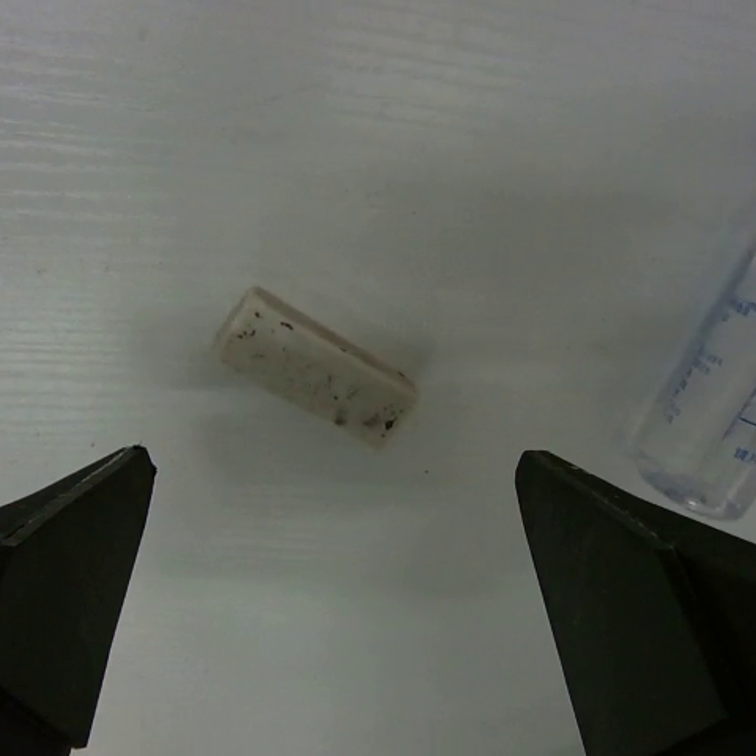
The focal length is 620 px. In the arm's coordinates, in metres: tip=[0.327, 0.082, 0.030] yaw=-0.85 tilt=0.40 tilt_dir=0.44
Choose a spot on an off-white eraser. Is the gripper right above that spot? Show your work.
Off-white eraser: pixel (270, 342)
Spot straight below the gripper: (322, 421)
Error right in the picture ≈ -0.013 m
Error up in the picture ≈ 0.023 m
Picture right, in the arm's axes = (cos(yaw), sin(yaw)) = (cos(-0.85), sin(-0.85)) = (0.660, -0.751)
Picture up, in the arm's axes = (-sin(yaw), cos(yaw)) = (0.751, 0.660)
Move = error right · picture right + error up · picture up = -0.013 · (0.660, -0.751) + 0.023 · (0.751, 0.660) = (0.009, 0.025) m
Target = tip + move = (0.327, 0.082) + (0.009, 0.025) = (0.336, 0.107) m
Length of the move = √(0.009² + 0.025²) = 0.027 m
Lined up (within 0.02 m)? 0.027 ≥ 0.02, so no
